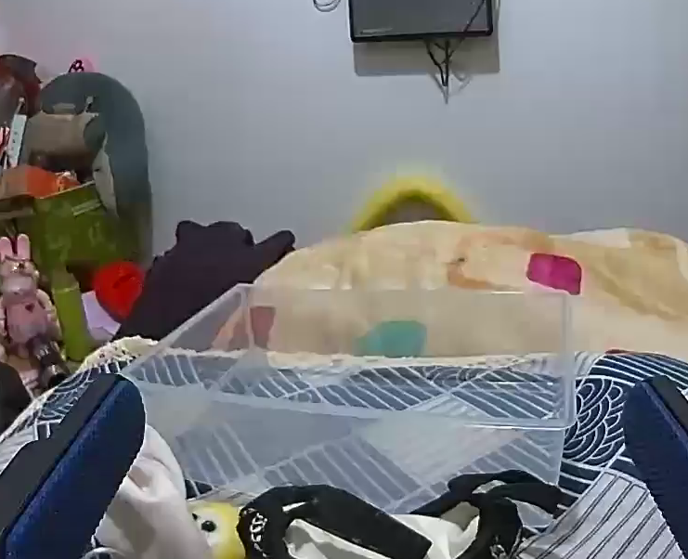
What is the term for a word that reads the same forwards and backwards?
A palindrome

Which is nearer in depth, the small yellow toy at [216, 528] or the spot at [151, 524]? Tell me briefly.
The spot at [151, 524], by the look of it.

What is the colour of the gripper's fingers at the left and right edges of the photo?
The gripper's fingers are dark blue and black.

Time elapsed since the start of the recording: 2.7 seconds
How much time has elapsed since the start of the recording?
2.7 seconds

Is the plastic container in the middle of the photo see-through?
Yes, the plastic container is see-through.

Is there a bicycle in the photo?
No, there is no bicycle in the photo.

